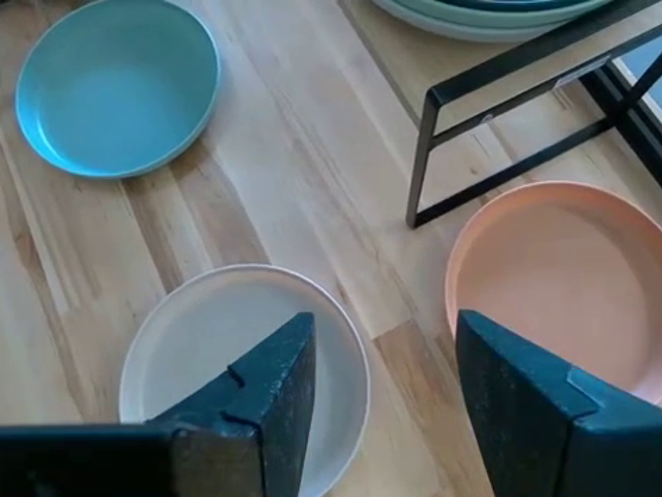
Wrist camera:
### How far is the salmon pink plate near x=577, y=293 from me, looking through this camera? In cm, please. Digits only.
36.0

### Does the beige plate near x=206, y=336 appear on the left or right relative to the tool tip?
left

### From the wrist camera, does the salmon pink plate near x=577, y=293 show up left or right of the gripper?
right

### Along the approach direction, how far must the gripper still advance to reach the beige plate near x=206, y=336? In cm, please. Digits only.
22.0

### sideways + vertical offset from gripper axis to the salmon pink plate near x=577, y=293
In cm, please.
17.3 right, then 10.1 down

